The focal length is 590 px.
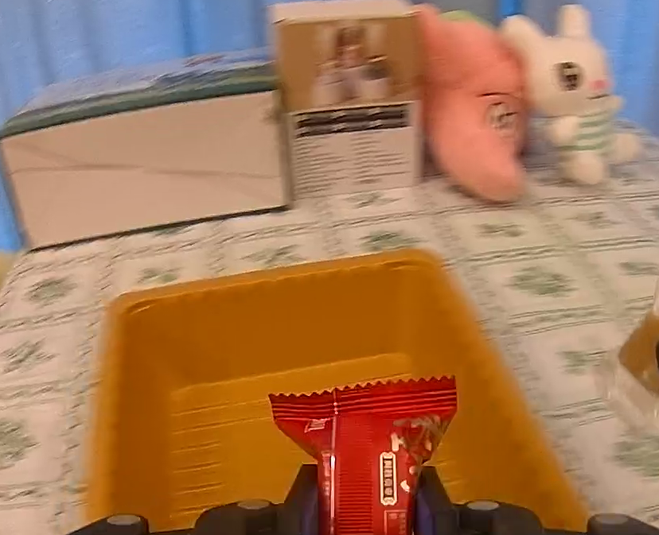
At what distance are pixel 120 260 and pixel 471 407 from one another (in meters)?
0.352

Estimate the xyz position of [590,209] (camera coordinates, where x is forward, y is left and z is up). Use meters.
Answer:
(0.550, -0.257, 0.063)

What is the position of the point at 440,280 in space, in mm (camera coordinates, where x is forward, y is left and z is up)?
(360, -68, -7)

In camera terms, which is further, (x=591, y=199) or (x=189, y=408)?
(x=591, y=199)

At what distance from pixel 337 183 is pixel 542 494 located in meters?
0.412

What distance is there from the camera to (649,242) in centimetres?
49.6

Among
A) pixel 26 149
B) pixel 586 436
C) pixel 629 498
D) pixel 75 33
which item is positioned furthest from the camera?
pixel 75 33

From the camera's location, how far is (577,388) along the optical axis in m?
0.358

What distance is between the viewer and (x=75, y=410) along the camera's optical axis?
1.199ft

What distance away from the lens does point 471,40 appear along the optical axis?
570 millimetres

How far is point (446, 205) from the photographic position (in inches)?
22.30

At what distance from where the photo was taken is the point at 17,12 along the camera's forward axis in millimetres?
789

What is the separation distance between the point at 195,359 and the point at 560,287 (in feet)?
0.928

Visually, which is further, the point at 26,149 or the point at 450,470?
the point at 26,149

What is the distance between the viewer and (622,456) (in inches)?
12.17

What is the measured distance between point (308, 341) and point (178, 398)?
9.3cm

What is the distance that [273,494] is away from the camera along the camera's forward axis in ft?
1.013

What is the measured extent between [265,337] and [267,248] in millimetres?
153

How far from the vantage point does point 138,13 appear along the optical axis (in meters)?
0.790

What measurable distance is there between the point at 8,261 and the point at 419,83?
0.734 metres

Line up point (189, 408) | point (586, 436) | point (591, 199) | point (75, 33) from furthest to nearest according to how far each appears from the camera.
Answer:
point (75, 33)
point (591, 199)
point (189, 408)
point (586, 436)

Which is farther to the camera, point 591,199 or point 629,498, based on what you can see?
point 591,199

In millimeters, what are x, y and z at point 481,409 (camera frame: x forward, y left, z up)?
(294, -78, -73)
